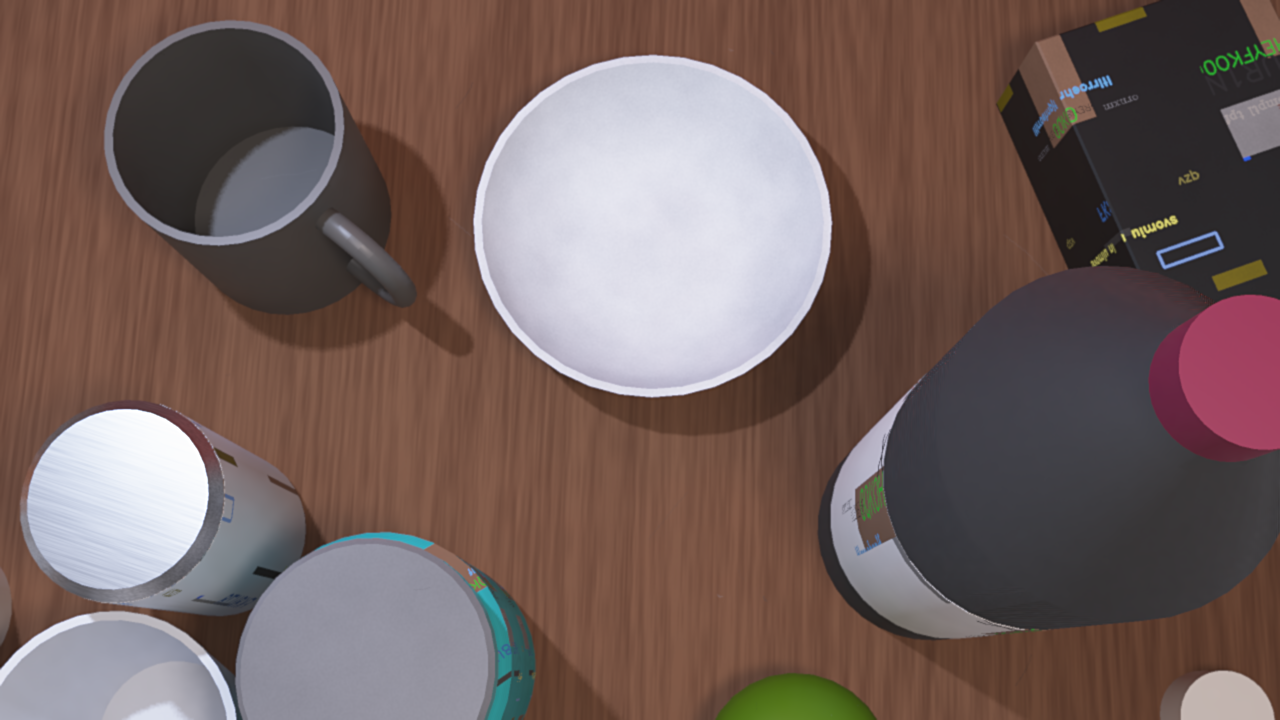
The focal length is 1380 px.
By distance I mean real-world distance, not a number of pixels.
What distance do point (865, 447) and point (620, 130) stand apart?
19.3 cm

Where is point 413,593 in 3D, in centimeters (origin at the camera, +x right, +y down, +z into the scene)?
(-7.0, 7.2, 42.9)

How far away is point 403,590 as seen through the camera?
429mm

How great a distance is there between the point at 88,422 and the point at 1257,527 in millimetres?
348

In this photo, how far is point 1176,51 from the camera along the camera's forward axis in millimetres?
544

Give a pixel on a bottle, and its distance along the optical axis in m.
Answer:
(1068, 464), 0.303 m

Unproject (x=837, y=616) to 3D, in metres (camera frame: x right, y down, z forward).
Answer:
(0.080, 0.103, 0.558)

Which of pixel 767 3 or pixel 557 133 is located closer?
pixel 557 133

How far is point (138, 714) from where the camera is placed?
0.545m

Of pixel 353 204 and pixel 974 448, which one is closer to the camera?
pixel 974 448

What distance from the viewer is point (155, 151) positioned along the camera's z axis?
539mm

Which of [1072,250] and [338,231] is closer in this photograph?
[338,231]

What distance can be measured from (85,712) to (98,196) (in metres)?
0.217

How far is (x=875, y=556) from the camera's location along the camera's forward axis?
453mm

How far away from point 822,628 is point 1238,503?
0.277 meters

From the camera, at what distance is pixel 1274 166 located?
1.750 feet

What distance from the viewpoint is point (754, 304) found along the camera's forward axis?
572 millimetres

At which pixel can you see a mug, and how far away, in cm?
(248, 163), 59.5 cm

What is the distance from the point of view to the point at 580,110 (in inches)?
22.74
